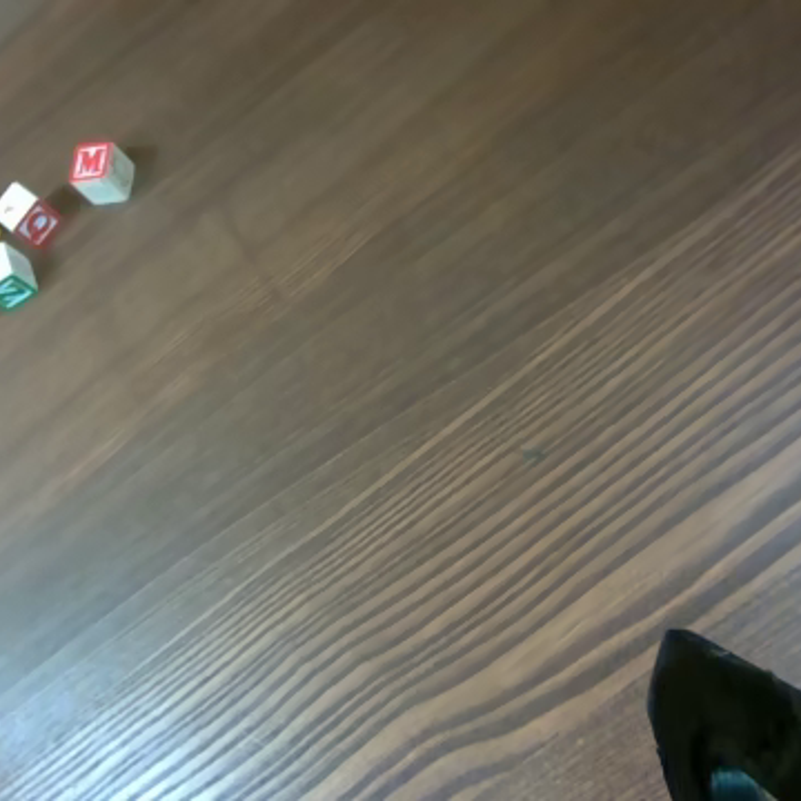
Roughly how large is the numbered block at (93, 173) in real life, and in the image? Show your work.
Real size ≈ 4.2 cm
Edge pixels: (70, 173), (132, 173)
Apparent size = 132 − 70 = 62 px
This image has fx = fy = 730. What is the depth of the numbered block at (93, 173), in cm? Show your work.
Depth = focal length × real size / apparent size = 730 × 4.2 / 62 = 49.5 cm
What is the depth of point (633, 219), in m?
0.389
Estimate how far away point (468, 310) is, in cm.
40.5
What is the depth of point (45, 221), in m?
0.521
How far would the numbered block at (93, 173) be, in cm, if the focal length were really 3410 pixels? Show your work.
Depth = focal length × real size / apparent size = 3410 × 4.2 / 62 = 231.0 cm
